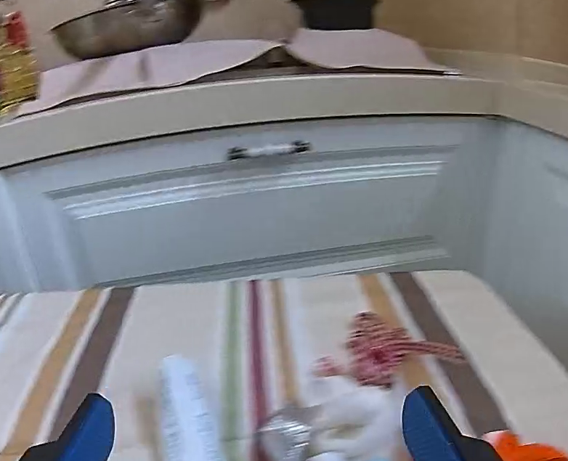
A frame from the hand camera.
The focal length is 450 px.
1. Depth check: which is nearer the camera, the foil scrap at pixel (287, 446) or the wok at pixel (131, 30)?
foil scrap
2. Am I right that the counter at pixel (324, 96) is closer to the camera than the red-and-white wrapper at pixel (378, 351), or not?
no
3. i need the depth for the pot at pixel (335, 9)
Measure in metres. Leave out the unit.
0.831
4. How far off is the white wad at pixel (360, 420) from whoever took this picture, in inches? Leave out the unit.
9.4
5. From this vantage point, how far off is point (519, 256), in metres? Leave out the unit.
0.712
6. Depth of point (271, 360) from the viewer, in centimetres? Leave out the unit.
33.0
